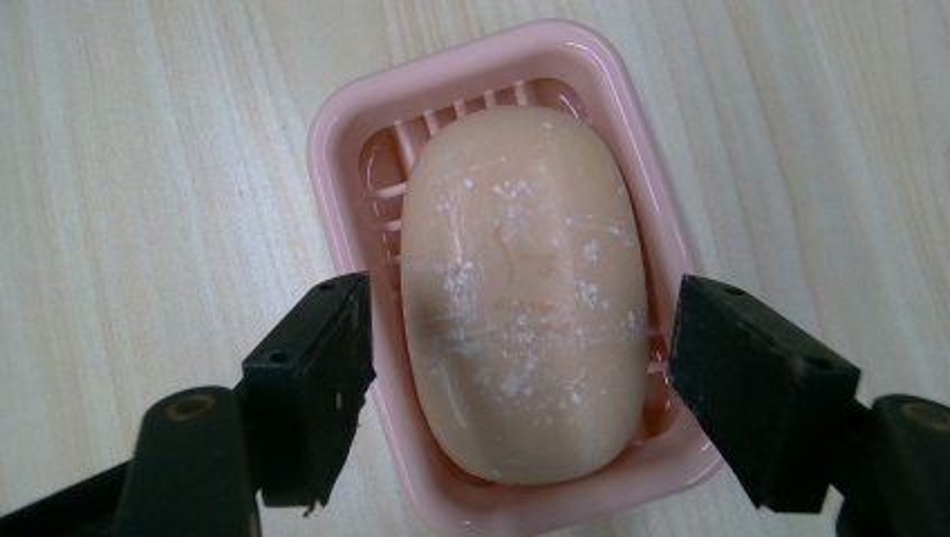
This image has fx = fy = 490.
[request] Okay, and how long is the beige oval soap bar?
A) 88 mm
B) 124 mm
C) 175 mm
[reply] A) 88 mm
[request] What gripper opening do I need for the beige oval soap bar?
A) 214 mm
B) 56 mm
C) 28 mm
D) 109 mm
[reply] B) 56 mm
[request] The pink soap dish is how far from the camera?
A) 79 mm
B) 201 mm
C) 49 mm
D) 126 mm
[reply] D) 126 mm
